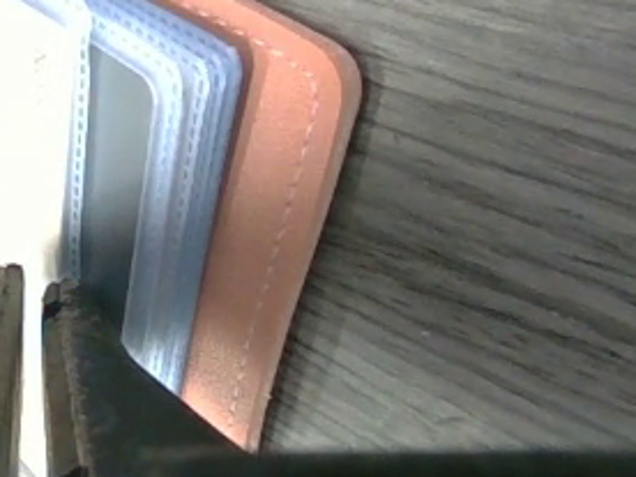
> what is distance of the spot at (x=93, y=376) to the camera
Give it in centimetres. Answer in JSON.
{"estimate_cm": 9.9}
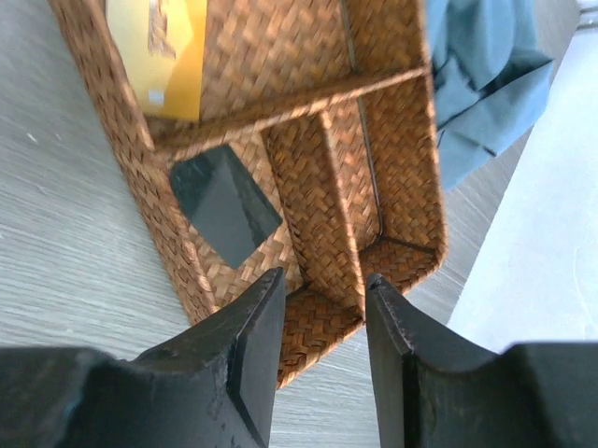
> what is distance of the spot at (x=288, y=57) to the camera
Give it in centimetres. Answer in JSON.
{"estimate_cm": 28.0}
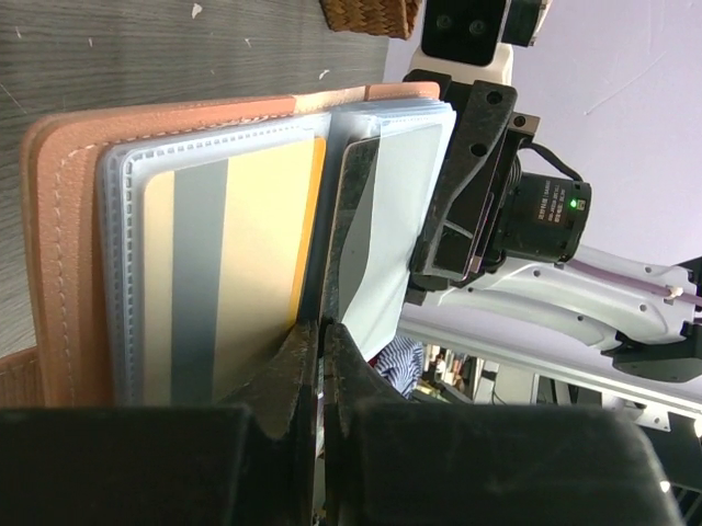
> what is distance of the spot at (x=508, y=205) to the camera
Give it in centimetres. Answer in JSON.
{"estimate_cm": 31.8}
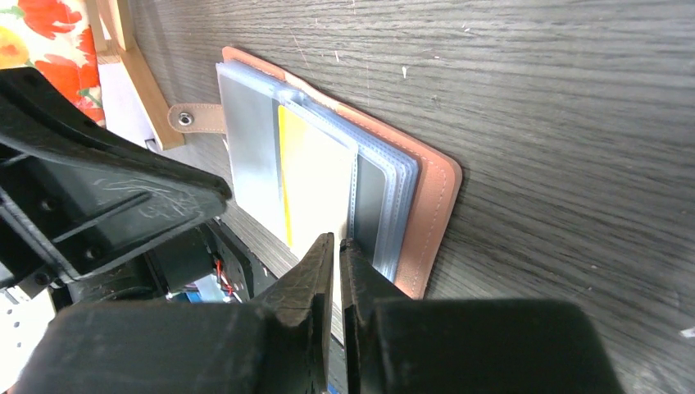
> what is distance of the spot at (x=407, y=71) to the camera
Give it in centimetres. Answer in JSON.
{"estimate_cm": 11.1}
